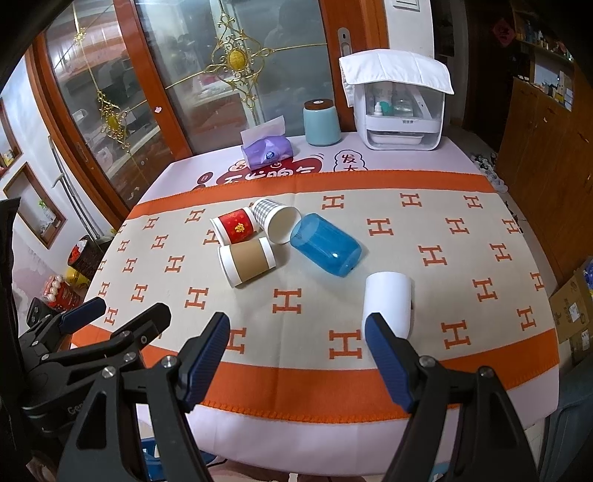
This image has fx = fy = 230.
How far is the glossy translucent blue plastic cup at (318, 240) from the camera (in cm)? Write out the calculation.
Physical span: about 11.3 cm
Edges: (295, 225), (356, 265)
Span in pixels = sqrt((356 - 295)^2 + (265 - 225)^2) = 73 px
Depth = focal length * physical span / span in pixels = 230 * 11.3 / 73 = 35.6 cm
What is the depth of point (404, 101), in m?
0.451
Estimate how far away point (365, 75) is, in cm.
39.0
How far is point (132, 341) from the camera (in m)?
0.092
